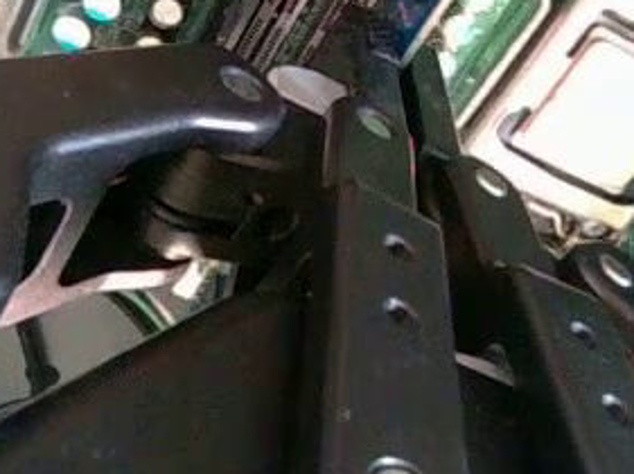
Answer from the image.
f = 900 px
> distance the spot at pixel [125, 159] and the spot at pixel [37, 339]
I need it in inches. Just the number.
6.7
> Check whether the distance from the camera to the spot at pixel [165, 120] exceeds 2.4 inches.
yep
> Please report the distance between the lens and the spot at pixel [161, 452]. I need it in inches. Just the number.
2.8
